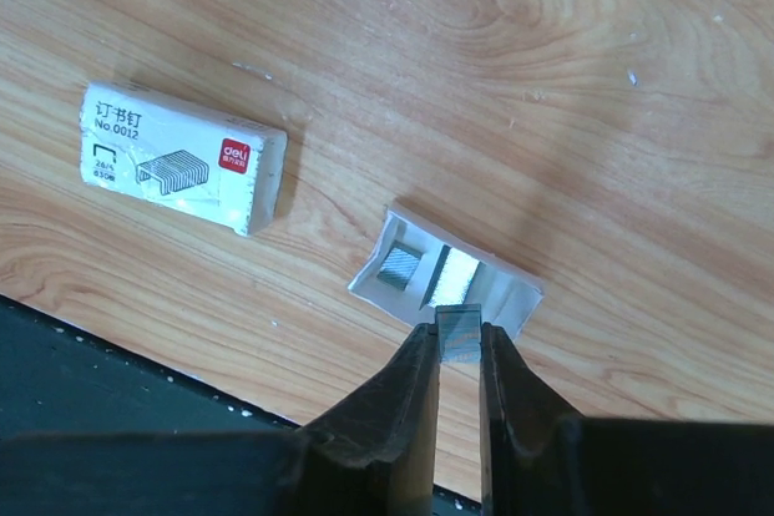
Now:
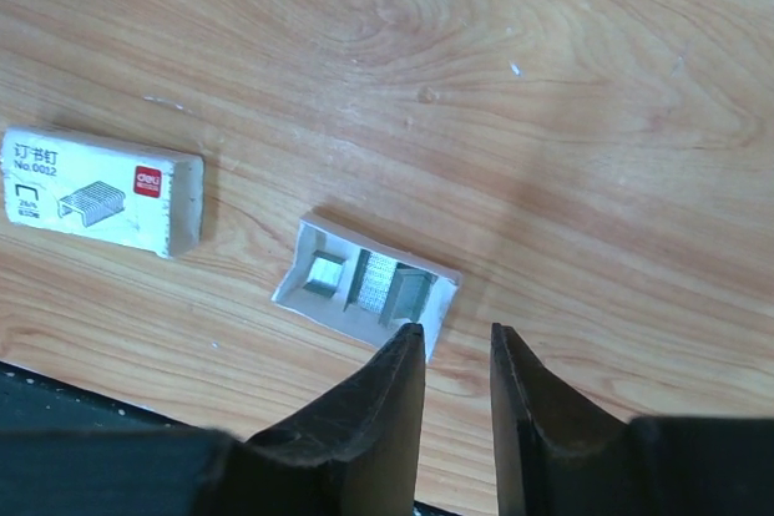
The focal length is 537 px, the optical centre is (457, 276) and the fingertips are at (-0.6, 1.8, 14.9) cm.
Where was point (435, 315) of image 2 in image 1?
[514, 320]
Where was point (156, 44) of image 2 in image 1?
[252, 8]
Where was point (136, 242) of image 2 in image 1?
[213, 216]
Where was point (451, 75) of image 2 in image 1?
[563, 76]
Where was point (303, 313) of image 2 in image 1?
[377, 304]
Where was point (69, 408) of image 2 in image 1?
[117, 369]
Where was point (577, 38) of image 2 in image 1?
[703, 52]
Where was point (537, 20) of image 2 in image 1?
[665, 29]
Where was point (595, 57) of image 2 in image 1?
[718, 75]
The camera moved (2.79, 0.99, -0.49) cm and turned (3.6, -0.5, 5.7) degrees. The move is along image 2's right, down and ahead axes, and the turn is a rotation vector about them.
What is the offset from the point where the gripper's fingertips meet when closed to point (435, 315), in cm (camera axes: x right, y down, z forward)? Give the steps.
Match in image 1: (514, 320)
Lens distortion: small
Corrected for the turn = (514, 320) rotated by (-3.6, 0.5, -5.7) degrees = (525, 348)
Disparity in x = 525 − 435 = 90 px
Pixels from centre = 525 − 457 = 68 px
Depth = (focal length × move right − pixels from centre × move ahead) ÷ disparity = (537 × 2.79 − 68 × (-0.49)) ÷ 90 = (1498.23 − (-33.32)) ÷ 90 = 1531.55 ÷ 90 = 17.0 cm
Right of the camera = (x − centre x) × depth ÷ focal length = (435 − 457) × 17.0 ÷ 537 = -0.7 cm
Down from the camera = (y − centre y) × depth ÷ focal length = (315 − 276) × 17.0 ÷ 537 = 1.2 cm
From the fingertips = (right, down, depth) − fingertips = (-0.7, 1.2, 17.0) − (-0.6, 1.8, 14.9) = (-0.1, -0.6, 2.1) cm
Between the fingers? no
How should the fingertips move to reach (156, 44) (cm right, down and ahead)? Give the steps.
Match in image 1: (252, 8)
Lens distortion: small
Corrected for the turn = (252, 8) rotated by (-3.6, 0.5, -5.7) degrees = (240, 70)
Disparity in x = 240 − 156 = 84 px
Pixels from centre = 240 − 457 = -217 px
Depth = (focal length × move right − pixels from centre × move ahead) ÷ disparity = (537 × 2.79 − (-217) × (-0.49)) ÷ 84 = (1498.23 − 106.33) ÷ 84 = 1391.9 ÷ 84 = 16.6 cm
Right of the camera ≈ -9.5 cm
Down from the camera ≈ -7.2 cm
From the fingertips = (right, down, depth) − fingertips = (-9.5, -7.2, 16.6) − (-0.6, 1.8, 14.9) = (-8.9, -9.0, 1.7) cm
Between the fingers? no
